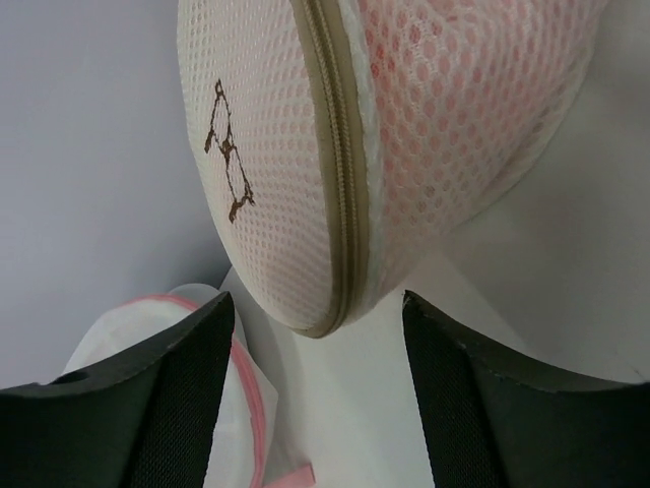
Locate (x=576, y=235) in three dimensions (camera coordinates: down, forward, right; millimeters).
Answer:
(-3, 130, 84)

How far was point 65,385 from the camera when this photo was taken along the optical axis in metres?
0.066

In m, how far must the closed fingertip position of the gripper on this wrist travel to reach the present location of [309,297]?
0.021

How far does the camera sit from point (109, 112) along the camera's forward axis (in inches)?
8.44

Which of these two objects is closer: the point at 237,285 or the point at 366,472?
the point at 366,472

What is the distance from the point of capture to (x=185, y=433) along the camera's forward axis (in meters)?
0.094

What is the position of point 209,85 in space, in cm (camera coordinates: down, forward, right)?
(-6.3, 15.7, -4.5)

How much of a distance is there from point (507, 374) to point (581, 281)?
7.4 cm

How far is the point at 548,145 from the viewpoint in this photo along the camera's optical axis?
0.457 feet

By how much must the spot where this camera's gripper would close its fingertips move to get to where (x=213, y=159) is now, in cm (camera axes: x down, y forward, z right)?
(-5.8, 2.2, -4.5)

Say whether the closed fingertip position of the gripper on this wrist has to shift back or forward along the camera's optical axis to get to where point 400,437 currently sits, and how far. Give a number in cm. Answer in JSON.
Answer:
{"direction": "forward", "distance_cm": 2.8}

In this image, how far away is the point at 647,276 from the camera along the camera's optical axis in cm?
11.5

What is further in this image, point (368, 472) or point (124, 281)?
point (124, 281)

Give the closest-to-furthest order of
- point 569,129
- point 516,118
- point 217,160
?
point 516,118
point 569,129
point 217,160

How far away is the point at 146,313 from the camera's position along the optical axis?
0.258 metres

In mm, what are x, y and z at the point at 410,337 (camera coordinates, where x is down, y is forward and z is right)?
(32, 138, 31)

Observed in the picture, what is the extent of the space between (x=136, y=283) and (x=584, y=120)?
1.016ft

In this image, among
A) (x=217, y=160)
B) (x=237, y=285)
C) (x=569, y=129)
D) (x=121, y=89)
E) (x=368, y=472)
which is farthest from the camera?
(x=237, y=285)

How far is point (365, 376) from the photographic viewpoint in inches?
7.76

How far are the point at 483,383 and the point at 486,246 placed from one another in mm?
89

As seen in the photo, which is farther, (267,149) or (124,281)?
(124,281)

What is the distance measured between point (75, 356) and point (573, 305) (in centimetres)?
29.6

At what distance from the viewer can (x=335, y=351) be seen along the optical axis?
21.5 cm

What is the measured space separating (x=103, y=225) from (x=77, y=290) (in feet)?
0.228

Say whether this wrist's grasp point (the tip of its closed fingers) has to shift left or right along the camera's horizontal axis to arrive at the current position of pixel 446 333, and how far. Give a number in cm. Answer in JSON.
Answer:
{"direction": "right", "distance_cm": 3.3}

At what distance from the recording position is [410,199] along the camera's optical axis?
4.20 inches

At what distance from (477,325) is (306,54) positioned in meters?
0.117
